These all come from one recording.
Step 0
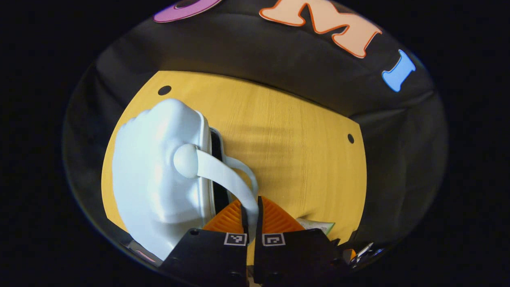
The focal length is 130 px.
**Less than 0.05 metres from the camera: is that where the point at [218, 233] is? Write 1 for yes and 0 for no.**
0

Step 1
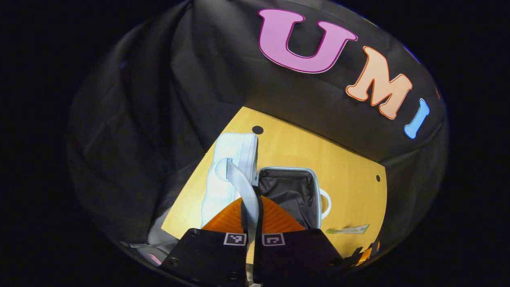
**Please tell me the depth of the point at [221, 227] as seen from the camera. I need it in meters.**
about 0.078 metres

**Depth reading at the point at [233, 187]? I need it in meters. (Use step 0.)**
about 0.110 metres

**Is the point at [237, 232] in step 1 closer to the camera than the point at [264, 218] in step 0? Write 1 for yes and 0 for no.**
1

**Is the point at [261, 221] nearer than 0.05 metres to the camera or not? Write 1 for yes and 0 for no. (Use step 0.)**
0

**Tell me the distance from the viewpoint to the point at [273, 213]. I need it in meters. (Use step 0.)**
about 0.102 metres

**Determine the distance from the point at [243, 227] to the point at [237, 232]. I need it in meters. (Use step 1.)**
about 0.008 metres

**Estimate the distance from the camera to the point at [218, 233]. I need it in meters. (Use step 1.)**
about 0.065 metres

